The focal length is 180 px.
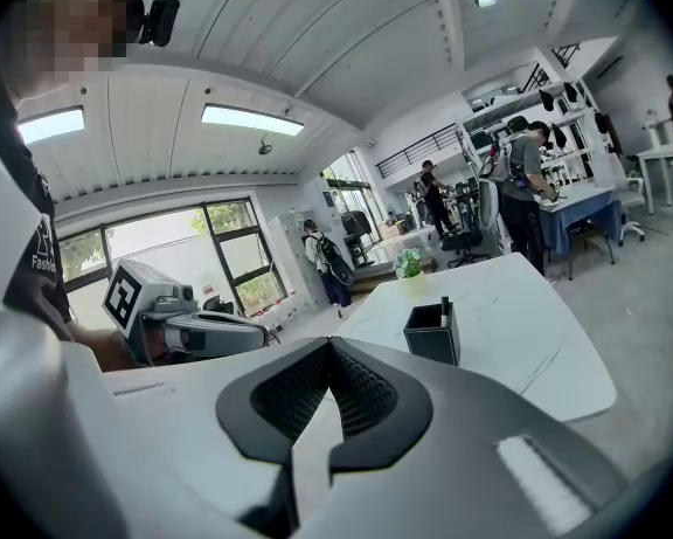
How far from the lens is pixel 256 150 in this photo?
227.6 cm

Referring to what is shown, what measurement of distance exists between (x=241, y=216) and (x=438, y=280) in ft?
11.309

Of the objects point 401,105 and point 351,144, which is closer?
point 401,105

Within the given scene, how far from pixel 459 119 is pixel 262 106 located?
93.56 inches

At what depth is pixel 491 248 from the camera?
7.322ft

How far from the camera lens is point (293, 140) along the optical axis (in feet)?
8.007

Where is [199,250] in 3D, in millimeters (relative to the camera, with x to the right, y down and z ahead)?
(-2252, -267, 2428)

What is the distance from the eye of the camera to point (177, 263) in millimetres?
2169

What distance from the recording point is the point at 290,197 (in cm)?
363.8

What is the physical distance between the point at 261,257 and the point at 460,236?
11.096ft

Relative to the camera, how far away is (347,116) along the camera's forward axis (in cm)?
219.0

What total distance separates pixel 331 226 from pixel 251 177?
2.219 metres

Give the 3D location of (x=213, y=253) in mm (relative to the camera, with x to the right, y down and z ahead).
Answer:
(-2077, -243, 2584)

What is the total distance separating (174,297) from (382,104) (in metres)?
3.480

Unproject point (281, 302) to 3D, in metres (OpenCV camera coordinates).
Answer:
(-0.944, 0.568, 2.915)

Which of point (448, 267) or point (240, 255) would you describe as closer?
point (448, 267)

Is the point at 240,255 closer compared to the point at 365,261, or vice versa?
the point at 240,255

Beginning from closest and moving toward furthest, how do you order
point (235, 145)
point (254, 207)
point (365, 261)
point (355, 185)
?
point (235, 145) → point (254, 207) → point (365, 261) → point (355, 185)

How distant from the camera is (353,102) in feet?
6.266

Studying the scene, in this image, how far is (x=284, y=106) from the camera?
1615 mm

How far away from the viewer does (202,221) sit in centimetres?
250.2

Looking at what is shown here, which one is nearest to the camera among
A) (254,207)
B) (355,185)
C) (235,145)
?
(235,145)

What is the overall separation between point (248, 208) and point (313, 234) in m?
1.568
